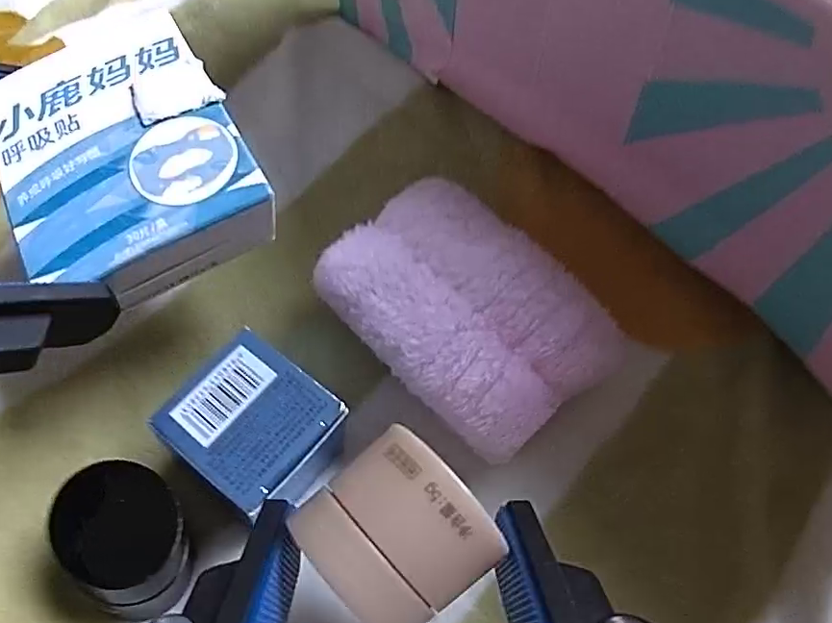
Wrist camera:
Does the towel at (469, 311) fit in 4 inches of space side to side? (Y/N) Y
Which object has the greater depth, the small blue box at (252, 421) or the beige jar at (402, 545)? The small blue box
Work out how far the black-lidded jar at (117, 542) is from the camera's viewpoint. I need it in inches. 4.7 inches
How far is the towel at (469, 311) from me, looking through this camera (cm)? 14.1 centimeters
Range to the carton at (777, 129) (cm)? 10.7 centimeters
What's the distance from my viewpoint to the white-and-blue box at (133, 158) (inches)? 5.4 inches
